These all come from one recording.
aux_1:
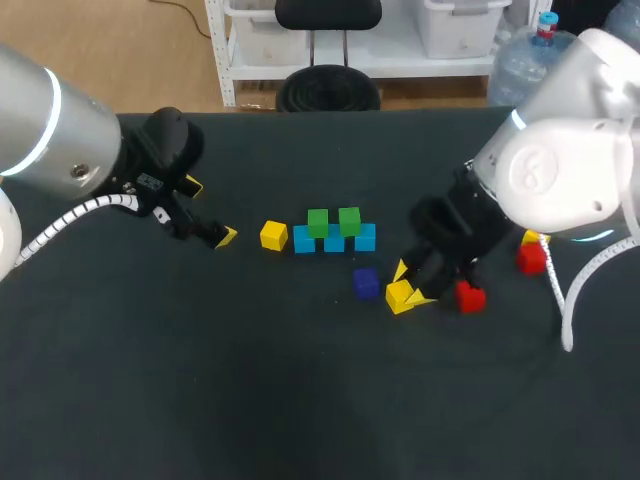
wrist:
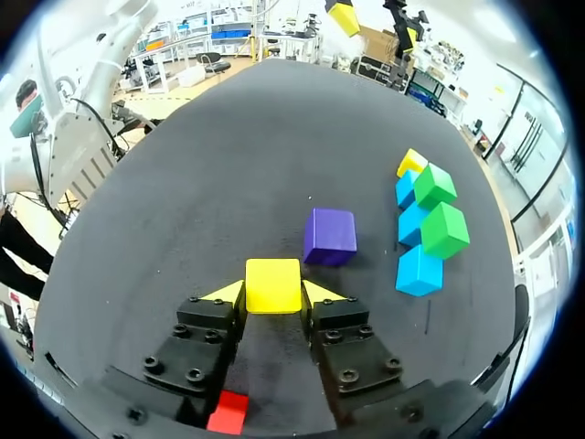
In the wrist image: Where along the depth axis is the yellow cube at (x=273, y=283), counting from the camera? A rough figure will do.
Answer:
about 10 cm
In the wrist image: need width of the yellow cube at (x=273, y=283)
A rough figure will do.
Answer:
about 3 cm
